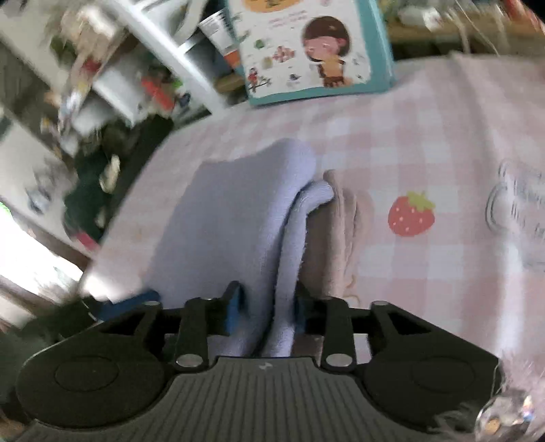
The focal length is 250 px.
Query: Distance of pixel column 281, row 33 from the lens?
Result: 11.4 inches
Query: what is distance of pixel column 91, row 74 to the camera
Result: 21.3 inches
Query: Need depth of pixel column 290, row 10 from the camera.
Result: 10.2 inches
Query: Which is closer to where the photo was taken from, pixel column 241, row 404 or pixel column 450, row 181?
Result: Pixel column 241, row 404
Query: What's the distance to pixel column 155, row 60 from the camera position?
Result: 28.3 inches
